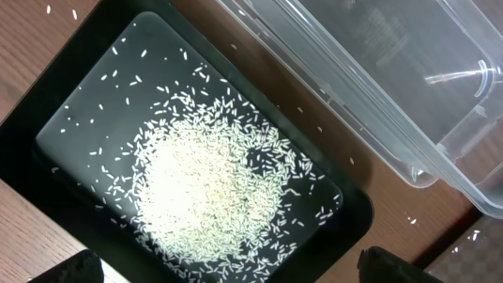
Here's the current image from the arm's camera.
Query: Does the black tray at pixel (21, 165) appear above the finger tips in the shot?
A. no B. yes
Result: B. yes
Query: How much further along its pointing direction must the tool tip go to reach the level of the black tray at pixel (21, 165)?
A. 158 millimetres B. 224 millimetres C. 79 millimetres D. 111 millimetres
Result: A. 158 millimetres
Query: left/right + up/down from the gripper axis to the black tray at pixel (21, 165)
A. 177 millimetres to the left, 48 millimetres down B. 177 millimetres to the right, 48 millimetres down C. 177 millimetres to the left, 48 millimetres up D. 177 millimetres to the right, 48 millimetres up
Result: A. 177 millimetres to the left, 48 millimetres down
